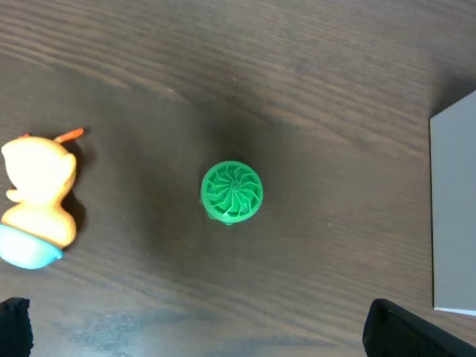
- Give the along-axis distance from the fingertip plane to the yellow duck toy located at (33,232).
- Approx. 14.2 cm
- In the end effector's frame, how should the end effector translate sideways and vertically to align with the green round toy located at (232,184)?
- Right: 3.2 cm, down: 4.7 cm
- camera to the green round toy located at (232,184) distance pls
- Approx. 28.6 cm
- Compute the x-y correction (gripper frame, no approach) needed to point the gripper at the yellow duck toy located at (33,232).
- Left: 11.4 cm, down: 6.3 cm
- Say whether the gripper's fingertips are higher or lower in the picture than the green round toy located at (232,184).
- Lower
